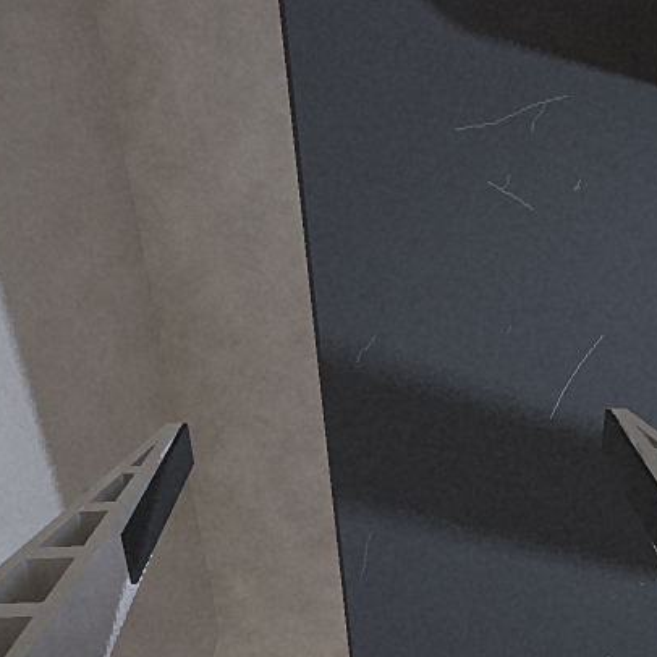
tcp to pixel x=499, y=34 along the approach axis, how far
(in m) Pixel x=499, y=34: 0.099 m.
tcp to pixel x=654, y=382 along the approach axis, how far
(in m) Pixel x=654, y=382: 0.100 m.
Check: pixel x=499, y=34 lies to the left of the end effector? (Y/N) N
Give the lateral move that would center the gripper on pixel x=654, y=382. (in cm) Estimate: 9.5 cm to the right.
